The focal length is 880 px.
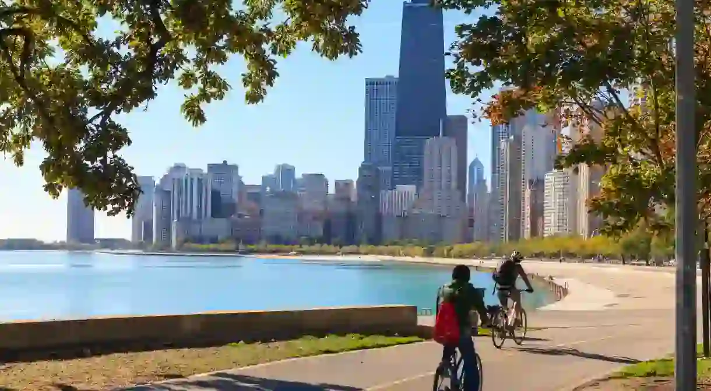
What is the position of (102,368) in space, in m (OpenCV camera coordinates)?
(-3.02, 2.07, 10.46)

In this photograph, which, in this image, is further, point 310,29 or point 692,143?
point 310,29

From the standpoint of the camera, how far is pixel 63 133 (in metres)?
9.93

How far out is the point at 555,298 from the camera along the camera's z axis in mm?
55406

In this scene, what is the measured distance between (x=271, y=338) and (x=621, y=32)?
7.64 meters

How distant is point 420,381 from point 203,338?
4408mm

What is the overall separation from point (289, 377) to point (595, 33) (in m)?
5.26

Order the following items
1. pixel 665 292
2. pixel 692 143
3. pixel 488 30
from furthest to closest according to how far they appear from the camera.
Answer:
pixel 665 292
pixel 488 30
pixel 692 143

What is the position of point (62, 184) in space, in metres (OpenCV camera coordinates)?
(-3.67, -0.14, 10.94)

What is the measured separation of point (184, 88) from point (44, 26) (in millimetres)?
2076

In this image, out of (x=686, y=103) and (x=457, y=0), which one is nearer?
(x=686, y=103)

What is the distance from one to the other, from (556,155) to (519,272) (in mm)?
3603

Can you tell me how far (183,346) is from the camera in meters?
13.1

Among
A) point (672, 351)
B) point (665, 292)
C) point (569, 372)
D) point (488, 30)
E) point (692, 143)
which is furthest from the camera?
point (665, 292)

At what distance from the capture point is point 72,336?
1194 centimetres

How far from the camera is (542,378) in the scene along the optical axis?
10961 millimetres

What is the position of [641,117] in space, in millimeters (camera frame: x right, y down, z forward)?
(3773, -1029, 11531)

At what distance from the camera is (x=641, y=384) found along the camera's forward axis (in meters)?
9.89

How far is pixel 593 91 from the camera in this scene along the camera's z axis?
980cm

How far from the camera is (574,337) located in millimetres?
16219

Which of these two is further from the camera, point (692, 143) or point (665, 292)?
point (665, 292)

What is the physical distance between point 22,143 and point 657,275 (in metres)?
62.0

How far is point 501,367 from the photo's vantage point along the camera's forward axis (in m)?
11.9
